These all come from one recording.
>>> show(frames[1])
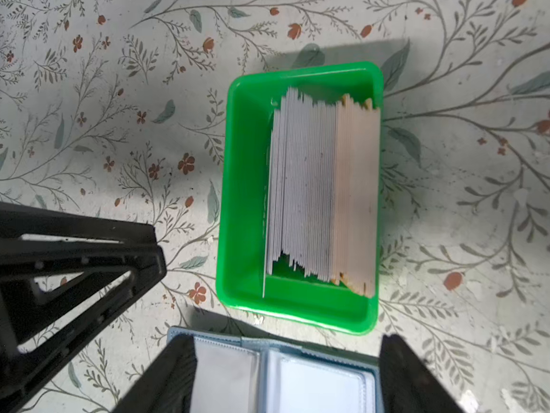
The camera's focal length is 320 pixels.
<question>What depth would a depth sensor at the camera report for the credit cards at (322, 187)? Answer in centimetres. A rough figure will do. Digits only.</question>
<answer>16</answer>
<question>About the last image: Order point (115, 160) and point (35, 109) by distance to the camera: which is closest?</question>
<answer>point (115, 160)</answer>
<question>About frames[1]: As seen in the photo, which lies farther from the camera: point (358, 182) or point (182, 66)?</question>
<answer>point (182, 66)</answer>
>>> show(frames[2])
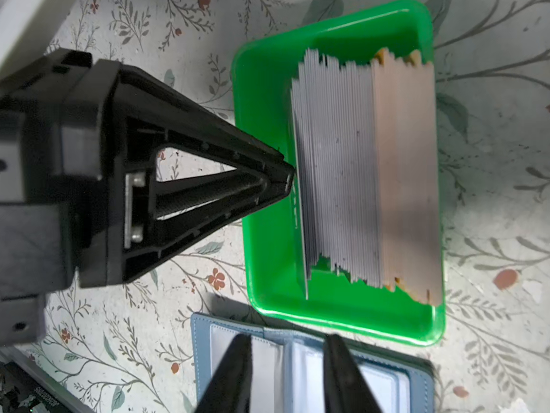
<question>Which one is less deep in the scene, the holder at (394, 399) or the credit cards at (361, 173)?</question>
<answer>credit cards</answer>
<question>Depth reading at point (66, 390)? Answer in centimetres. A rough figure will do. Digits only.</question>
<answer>39</answer>
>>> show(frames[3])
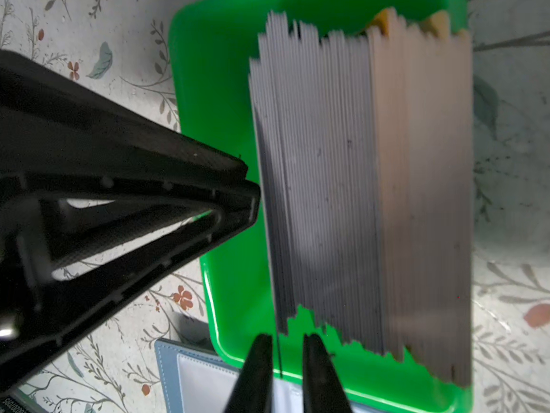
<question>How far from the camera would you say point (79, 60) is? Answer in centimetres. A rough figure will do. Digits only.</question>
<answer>20</answer>
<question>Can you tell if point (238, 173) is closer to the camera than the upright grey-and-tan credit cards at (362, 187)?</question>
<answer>no</answer>
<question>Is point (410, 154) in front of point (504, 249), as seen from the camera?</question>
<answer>yes</answer>
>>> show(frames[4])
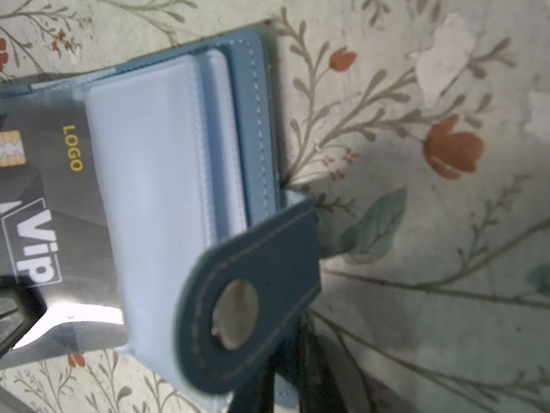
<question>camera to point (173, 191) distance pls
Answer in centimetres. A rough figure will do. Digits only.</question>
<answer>10</answer>
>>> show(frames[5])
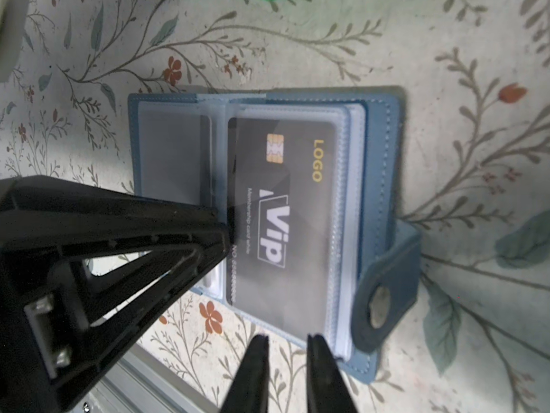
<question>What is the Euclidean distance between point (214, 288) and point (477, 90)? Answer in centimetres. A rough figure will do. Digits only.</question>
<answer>14</answer>
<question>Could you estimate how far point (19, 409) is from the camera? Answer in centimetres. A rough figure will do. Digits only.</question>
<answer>11</answer>
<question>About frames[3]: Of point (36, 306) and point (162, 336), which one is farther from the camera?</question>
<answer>point (162, 336)</answer>
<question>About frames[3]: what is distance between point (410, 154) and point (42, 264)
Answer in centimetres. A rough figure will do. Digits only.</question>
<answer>10</answer>
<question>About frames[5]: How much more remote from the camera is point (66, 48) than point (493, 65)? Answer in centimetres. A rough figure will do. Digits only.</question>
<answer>16</answer>
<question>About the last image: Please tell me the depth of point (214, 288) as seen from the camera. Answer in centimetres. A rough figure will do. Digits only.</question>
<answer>17</answer>
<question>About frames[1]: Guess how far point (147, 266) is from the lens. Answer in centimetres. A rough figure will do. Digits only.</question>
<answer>16</answer>
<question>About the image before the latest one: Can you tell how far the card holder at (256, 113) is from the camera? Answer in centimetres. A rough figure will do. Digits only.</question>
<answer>8</answer>
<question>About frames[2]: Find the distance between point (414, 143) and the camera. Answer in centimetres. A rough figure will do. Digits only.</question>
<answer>12</answer>
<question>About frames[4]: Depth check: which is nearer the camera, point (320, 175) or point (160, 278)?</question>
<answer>point (320, 175)</answer>
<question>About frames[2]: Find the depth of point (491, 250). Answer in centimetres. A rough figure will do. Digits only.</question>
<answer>15</answer>
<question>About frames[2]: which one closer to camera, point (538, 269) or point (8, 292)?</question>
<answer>point (8, 292)</answer>
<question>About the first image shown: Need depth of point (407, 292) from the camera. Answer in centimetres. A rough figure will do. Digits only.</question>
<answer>19</answer>
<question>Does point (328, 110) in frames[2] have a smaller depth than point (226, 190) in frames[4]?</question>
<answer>no</answer>
